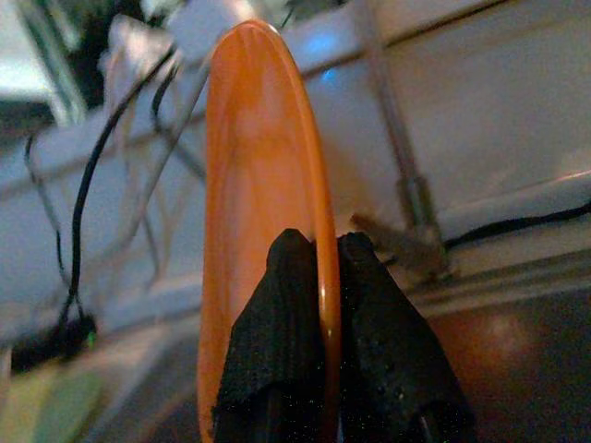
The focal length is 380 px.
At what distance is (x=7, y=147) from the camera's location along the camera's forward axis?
39.0cm

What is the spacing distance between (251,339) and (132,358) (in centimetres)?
35.9

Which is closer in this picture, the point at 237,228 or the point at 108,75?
the point at 237,228

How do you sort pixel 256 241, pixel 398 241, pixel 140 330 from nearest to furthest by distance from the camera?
pixel 256 241 < pixel 398 241 < pixel 140 330

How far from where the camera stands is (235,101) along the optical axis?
190 millimetres

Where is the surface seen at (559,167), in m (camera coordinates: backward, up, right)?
(-0.330, 0.047, 0.238)

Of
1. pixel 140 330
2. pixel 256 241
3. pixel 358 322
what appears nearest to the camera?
pixel 358 322

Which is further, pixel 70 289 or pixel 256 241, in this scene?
pixel 70 289

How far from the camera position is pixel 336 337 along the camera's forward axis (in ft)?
0.22

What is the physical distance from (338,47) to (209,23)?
0.11 meters

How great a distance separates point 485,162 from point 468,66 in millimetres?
87

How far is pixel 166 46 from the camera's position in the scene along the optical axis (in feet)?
1.15

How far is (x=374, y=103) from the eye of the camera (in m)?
0.32

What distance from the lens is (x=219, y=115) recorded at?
21.4 cm

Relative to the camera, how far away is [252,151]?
18.5cm

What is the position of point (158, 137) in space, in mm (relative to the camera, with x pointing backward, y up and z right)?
(-361, 80, -133)

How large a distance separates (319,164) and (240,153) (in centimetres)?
12.4

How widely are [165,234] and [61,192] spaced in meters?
0.12

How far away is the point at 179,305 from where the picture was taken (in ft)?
1.38

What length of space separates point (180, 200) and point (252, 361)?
34.7 cm

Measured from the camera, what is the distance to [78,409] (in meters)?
0.29

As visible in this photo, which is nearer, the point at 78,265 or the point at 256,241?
the point at 256,241

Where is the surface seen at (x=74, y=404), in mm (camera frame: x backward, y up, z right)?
(-297, -149, -178)
